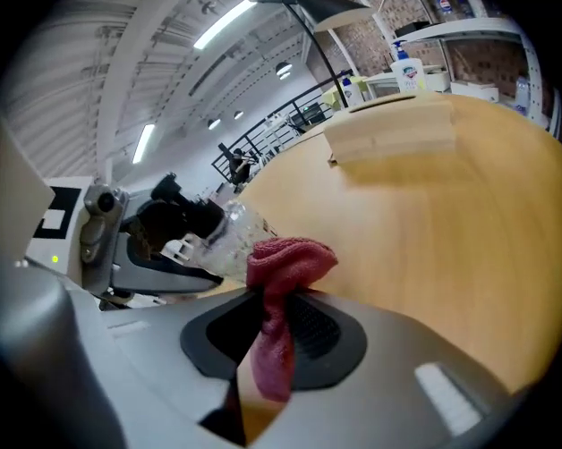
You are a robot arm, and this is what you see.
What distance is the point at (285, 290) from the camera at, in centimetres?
around 9.4 centimetres
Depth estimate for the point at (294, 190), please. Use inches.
around 11.8 inches
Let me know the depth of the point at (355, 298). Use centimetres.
around 11.3 centimetres
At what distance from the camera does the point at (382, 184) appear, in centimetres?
around 16.9 centimetres
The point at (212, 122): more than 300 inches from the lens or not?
no
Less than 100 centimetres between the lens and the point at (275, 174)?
yes
